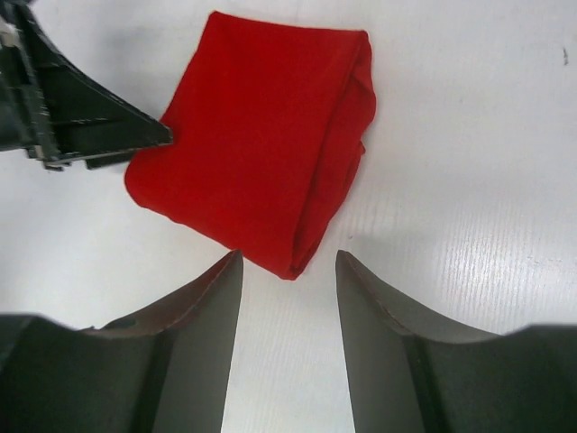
Which is the closer of the two, the spot at (420, 180) or the spot at (188, 305)? The spot at (188, 305).
How far is the spot at (199, 279) from me, looking through this camera? I need it in centimetres. 11.0 cm.
Give me the range from the camera to the spot at (435, 80). I need it in centimetres. 29.6 cm.
Please verify whether the lens is less than 50 cm from the spot at (277, 403). (yes/no) Yes.
What's the length of the vector from the spot at (420, 180) to the spot at (277, 403)? I need it in centimetres. 23.6 cm.
